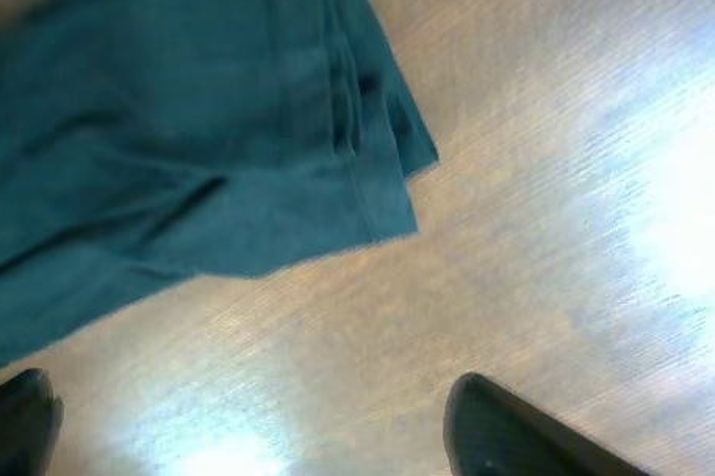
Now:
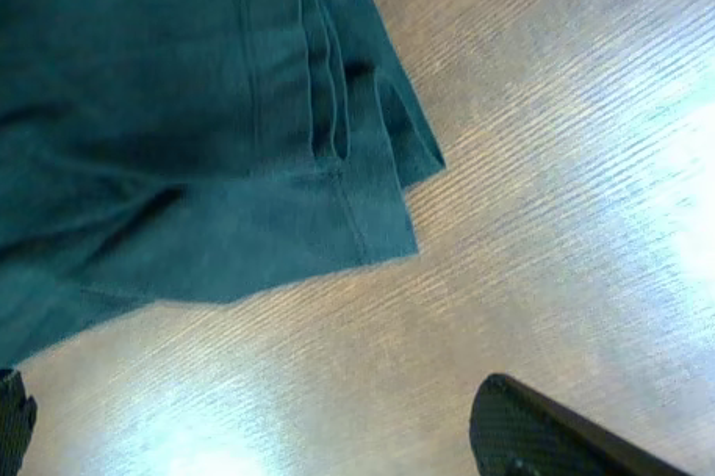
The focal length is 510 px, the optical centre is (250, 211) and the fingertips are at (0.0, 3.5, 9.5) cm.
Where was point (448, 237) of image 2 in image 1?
[443, 220]
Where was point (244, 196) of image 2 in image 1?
[275, 185]
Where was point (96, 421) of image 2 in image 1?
[137, 388]
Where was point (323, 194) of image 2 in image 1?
[340, 183]
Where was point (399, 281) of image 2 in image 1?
[403, 257]
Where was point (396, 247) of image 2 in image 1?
[400, 228]
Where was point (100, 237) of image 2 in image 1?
[152, 220]
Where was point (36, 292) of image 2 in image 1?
[93, 268]
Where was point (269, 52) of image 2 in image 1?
[297, 68]
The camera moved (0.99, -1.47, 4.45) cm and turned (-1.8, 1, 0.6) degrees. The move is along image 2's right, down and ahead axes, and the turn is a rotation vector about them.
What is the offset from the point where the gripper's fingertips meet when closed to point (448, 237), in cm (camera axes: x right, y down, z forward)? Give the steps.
In image 1: (443, 220)
Lens distortion: small
With the camera's turn undone = (443, 220) rotated by (1.8, -1, -0.6) degrees = (433, 202)
Shift in y = 202 - 237 = -35 px
Pixels from centre = 202 - 211 = -9 px
Depth = (focal length × move down - pixels from centre × move ahead) / shift = (510 × (-1.47) - (-9) × 4.45) / (-35) = (-749.7 - (-40.05)) / (-35) = -709.65 / (-35) = 20.3 cm
Right of the camera = (x - centre x) × depth / focal length = (448 - 250) × 20.3 / 510 = 7.9 cm
Down from the camera = (y - centre y) × depth / focal length = (237 - 211) × 20.3 / 510 = 1.0 cm
Offset = (right, down, depth) - fingertips = (7.9, 1.0, 20.3) - (0.0, 3.5, 9.5) = (7.9, -2.5, 10.8) cm
Between the fingers? no
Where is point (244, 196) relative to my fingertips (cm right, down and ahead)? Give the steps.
In image 1: (275, 185)
Lens distortion: small
With the camera's turn undone = (275, 185) rotated by (1.8, -1, -0.6) degrees = (266, 169)
Shift in y = 169 - 196 = -27 px
Pixels from centre = 169 - 211 = -42 px
Depth = (focal length × move down - pixels from centre × move ahead) / shift = (510 × (-1.47) - (-42) × 4.45) / (-27) = (-749.7 - (-186.9)) / (-27) = -562.8 / (-27) = 20.8 cm
Right of the camera = (x - centre x) × depth / focal length = (244 - 250) × 20.8 / 510 = -0.2 cm
Down from the camera = (y - centre y) × depth / focal length = (196 - 211) × 20.8 / 510 = -0.6 cm
Offset = (right, down, depth) - fingertips = (-0.2, -0.6, 20.8) - (0.0, 3.5, 9.5) = (-0.2, -4.1, 11.3) cm
Between the fingers? no
